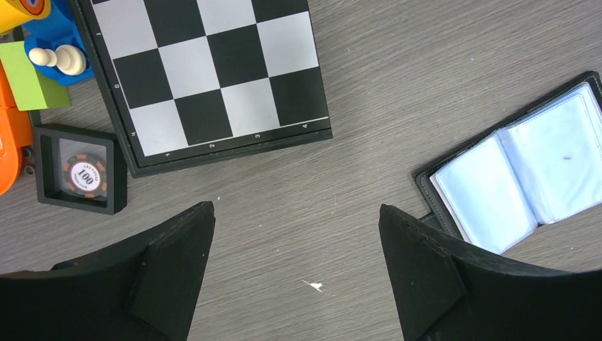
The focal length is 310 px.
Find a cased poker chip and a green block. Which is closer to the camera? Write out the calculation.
Cased poker chip: pixel (84, 167), depth ≈ 26.9 cm
Green block: pixel (38, 92), depth ≈ 23.8 cm
Depths: 23.8 < 26.9
Answer: green block
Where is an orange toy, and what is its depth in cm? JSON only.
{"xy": [15, 126], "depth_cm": 24.8}
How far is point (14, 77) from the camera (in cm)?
23.5
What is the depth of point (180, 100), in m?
0.221
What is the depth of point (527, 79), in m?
0.241
